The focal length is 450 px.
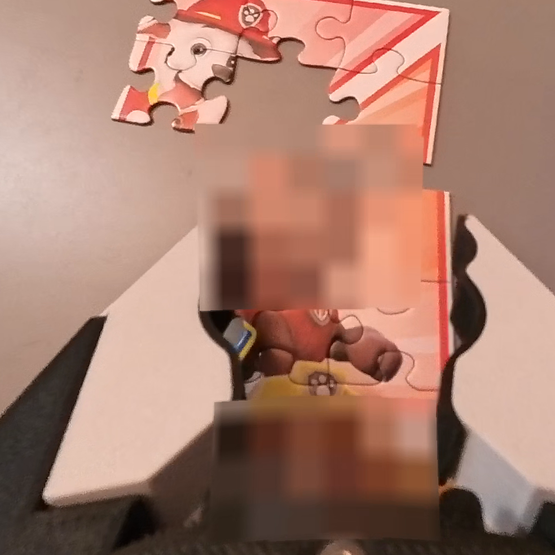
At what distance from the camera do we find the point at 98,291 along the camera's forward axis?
160 millimetres

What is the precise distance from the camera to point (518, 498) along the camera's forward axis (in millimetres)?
62

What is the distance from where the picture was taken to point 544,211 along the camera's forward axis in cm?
14.2

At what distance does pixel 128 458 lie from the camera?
0.070 m

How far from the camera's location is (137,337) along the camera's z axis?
0.298ft

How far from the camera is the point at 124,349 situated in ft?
0.289
